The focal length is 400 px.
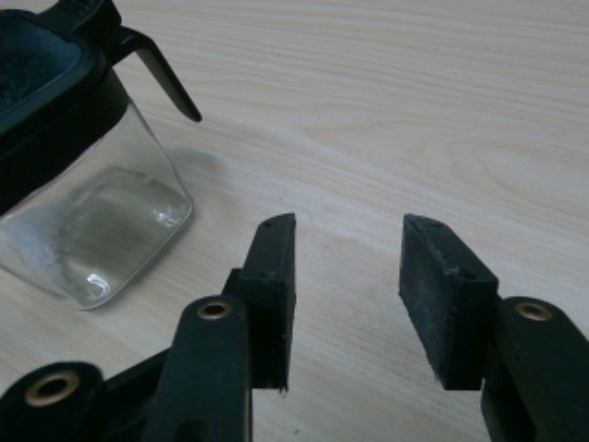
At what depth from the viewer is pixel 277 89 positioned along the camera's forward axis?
0.792ft

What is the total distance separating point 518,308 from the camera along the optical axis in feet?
0.226

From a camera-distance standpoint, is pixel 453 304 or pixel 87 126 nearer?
pixel 453 304

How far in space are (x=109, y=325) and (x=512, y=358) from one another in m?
0.160

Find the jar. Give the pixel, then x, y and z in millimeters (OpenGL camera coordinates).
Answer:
[63,185], at (-76, 12, -134)

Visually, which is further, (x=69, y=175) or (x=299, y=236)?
(x=299, y=236)

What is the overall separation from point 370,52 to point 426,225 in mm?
188

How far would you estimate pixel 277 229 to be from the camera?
9.5 centimetres

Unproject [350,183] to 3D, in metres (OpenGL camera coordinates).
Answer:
(0.027, 0.018, -0.193)

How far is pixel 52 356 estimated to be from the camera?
6.67 inches

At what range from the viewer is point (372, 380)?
142 millimetres

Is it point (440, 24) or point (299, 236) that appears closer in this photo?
point (299, 236)

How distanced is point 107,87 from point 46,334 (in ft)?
0.368

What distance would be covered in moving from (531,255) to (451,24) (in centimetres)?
16.8

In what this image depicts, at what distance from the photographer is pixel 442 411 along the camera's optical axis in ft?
0.434

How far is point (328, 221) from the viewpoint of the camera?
0.183m

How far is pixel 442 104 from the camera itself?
21.2cm

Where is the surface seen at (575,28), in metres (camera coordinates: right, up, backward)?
(0.168, 0.115, -0.229)
